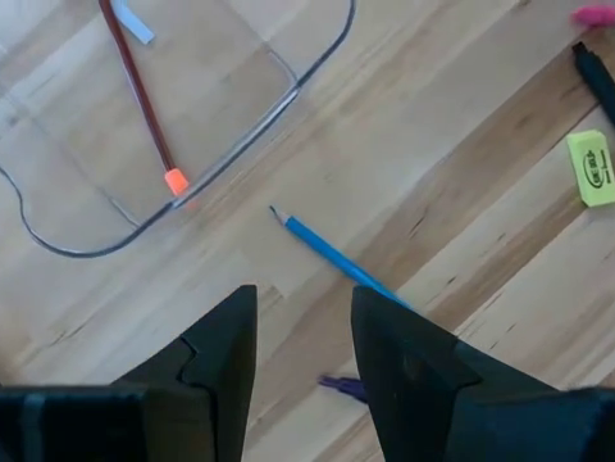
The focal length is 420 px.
Q: Align with the yellow eraser: left or right?
A: right
Q: Estimate how far the blue pencil sits to the left or right of the gripper tips.
A: right by 40 mm
Q: Along the approach direction, how far must the gripper still advance to reach the blue pencil?
A: 147 mm
Q: How far is the yellow eraser in front of your fingers, counting only the gripper's forward direction?
A: 180 mm
